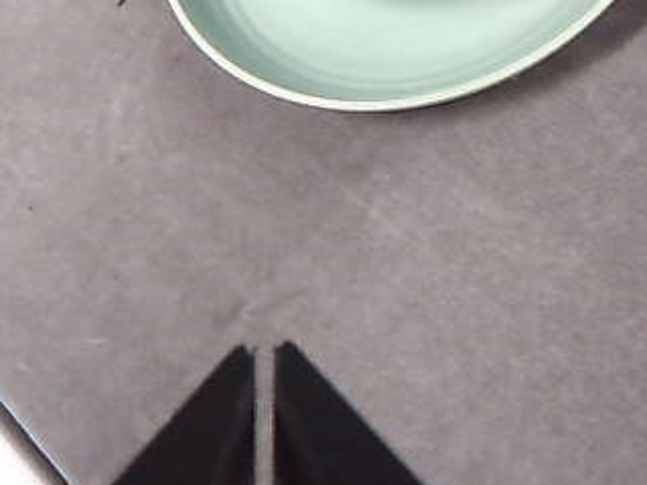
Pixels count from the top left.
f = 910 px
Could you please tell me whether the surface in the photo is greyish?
Yes, the surface is greyish.
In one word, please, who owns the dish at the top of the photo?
Unknown
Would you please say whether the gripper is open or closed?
Nearly closed, with a narrow gap
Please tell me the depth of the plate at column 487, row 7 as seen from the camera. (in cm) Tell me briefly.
Along the camera's viewing axis, the plate at column 487, row 7 is 33.1 cm out.
